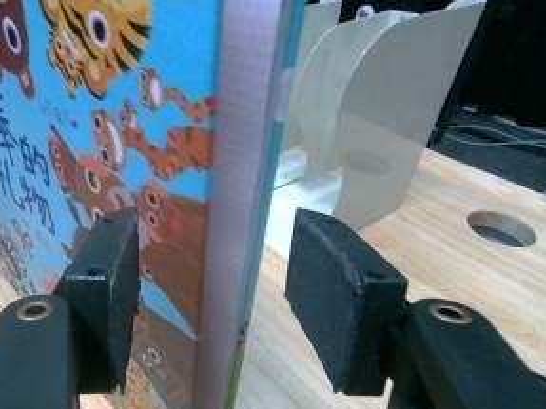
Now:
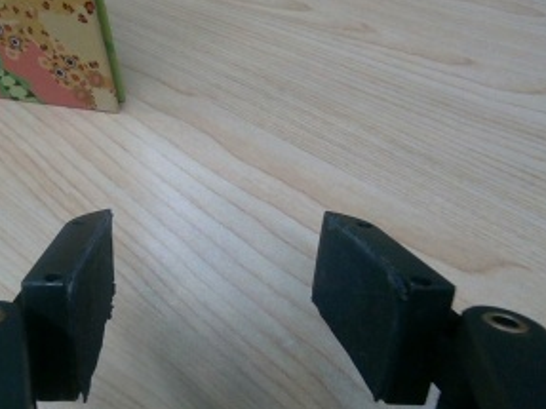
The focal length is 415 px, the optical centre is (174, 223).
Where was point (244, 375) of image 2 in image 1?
out of view
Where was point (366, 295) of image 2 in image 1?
on the gripper
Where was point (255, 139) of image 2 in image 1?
out of view
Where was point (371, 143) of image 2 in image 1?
out of view
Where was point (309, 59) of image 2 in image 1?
hidden
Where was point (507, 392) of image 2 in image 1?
on the gripper
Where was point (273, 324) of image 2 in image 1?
out of view
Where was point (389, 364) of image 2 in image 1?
on the gripper
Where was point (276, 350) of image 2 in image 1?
out of view
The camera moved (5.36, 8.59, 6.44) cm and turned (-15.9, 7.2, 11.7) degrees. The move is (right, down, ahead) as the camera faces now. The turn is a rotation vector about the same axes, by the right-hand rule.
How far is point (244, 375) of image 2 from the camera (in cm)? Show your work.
Match in image 1: out of view, so can't triangulate
Depth: about 12.0 cm
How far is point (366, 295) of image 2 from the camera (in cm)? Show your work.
Match in image 1: it moves with the camera, so can't triangulate
Depth: about 7.8 cm
